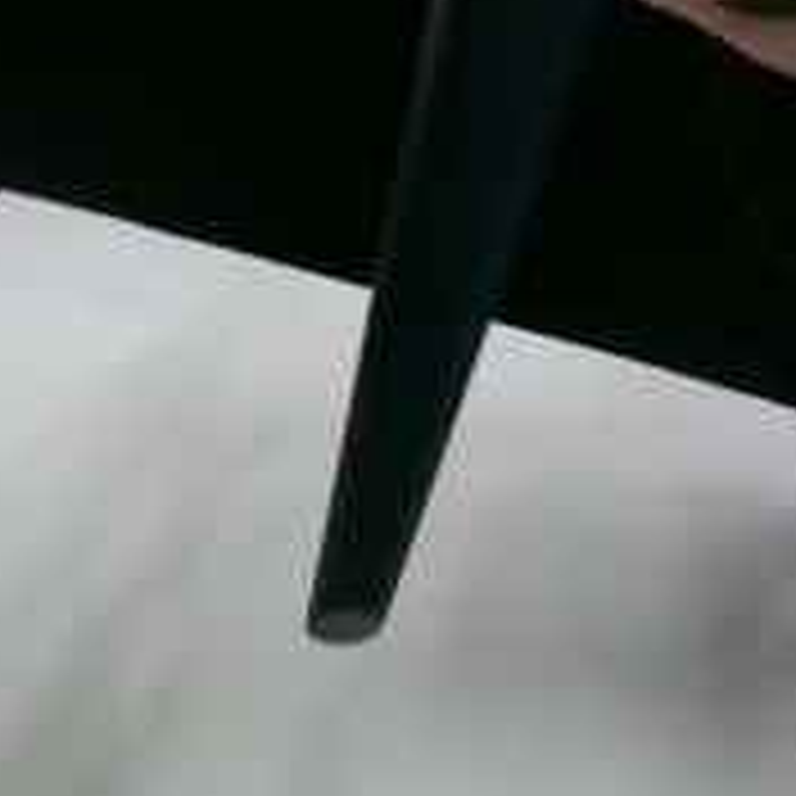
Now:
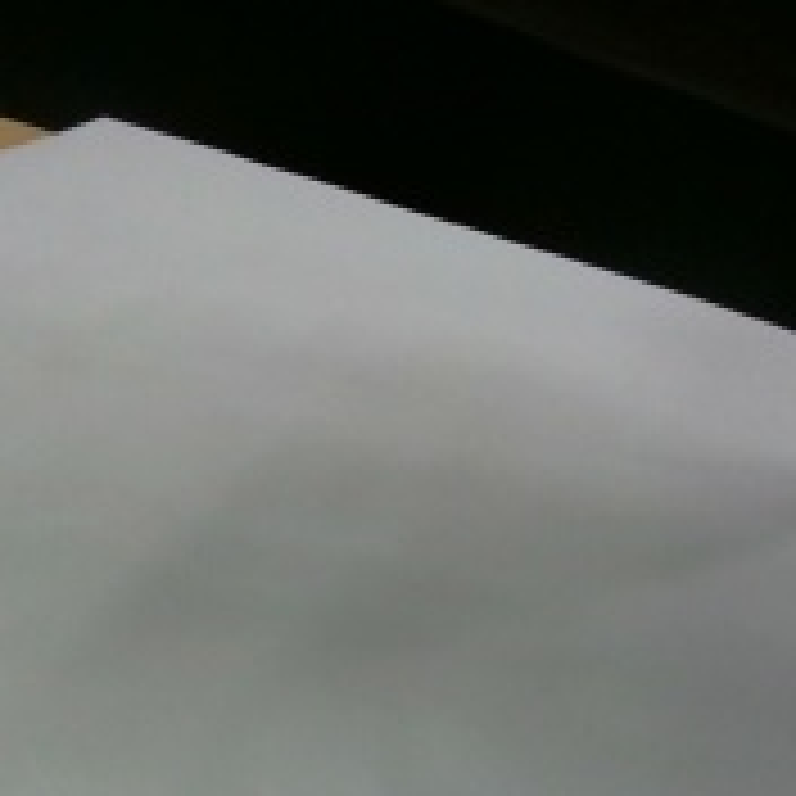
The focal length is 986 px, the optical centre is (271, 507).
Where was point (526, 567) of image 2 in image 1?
[517, 722]
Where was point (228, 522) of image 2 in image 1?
[205, 711]
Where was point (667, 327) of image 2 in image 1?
[611, 392]
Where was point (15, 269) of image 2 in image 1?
out of view
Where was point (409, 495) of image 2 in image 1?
[387, 646]
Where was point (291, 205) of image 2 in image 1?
[218, 282]
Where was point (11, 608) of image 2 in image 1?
out of view
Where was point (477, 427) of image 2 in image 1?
[443, 546]
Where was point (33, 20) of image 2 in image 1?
out of view
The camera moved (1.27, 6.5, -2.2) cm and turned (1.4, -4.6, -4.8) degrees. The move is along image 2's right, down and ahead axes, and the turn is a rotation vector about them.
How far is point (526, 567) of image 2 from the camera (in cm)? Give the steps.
Match in image 1: (517, 722)
Lens distortion: small
Corrected for the turn = (517, 722) rotated by (-1.4, 4.6, 4.8) degrees = (584, 776)
Parallax in y = 776 - 567 = 209 px
Pixels from centre = 776 - 507 = 269 px
Depth = (focal length · move down - pixels from centre · move ahead) / parallax = (986 · 6.5 - 269 · (-2.2)) / 209 = (6409 - (-591.8)) / 209 = 7000.8 / 209 = 33.5 cm
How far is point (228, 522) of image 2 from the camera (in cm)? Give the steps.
Match in image 1: (205, 711)
Lens distortion: small
Corrected for the turn = (205, 711) rotated by (-1.4, 4.6, 4.8) degrees = (266, 733)
Parallax in y = 733 - 522 = 211 px
Pixels from centre = 733 - 507 = 226 px
Depth = (focal length · move down - pixels from centre · move ahead) / parallax = (986 · 6.5 - 226 · (-2.2)) / 211 = (6409 - (-497.2)) / 211 = 6906.2 / 211 = 32.7 cm
